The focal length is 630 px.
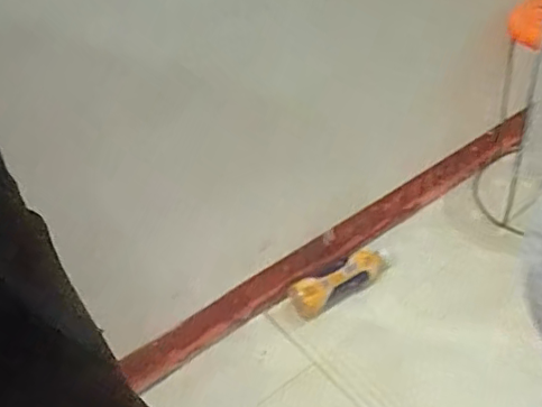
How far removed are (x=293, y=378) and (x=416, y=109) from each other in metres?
0.789

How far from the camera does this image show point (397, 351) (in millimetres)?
1146

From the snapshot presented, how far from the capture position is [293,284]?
4.063ft

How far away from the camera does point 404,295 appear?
123.4cm

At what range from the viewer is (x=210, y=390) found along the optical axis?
111.4cm

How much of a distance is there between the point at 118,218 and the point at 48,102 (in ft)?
0.675

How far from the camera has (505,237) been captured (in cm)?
130.9

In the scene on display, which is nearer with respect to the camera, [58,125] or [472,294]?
[58,125]

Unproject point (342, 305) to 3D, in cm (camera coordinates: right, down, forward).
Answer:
(14.2, 20.1, 123.5)

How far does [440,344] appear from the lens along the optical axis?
1131 mm

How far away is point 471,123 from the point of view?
1516 mm

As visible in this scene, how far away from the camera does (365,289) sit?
1238 millimetres

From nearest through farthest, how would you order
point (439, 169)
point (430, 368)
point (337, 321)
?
point (430, 368) < point (337, 321) < point (439, 169)

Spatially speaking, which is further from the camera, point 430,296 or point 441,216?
point 441,216

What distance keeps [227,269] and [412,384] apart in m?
0.380

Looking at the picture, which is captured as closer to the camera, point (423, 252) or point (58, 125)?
point (58, 125)

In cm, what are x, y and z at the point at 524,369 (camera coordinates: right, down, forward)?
(43.3, 28.5, 104.8)

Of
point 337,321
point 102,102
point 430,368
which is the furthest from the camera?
point 337,321

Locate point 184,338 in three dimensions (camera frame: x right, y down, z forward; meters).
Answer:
(-0.155, 0.244, 1.167)

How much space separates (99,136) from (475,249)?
774 millimetres

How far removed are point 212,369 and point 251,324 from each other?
0.117 meters

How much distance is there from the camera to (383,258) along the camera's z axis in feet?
4.207

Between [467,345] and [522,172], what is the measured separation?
22.91 inches
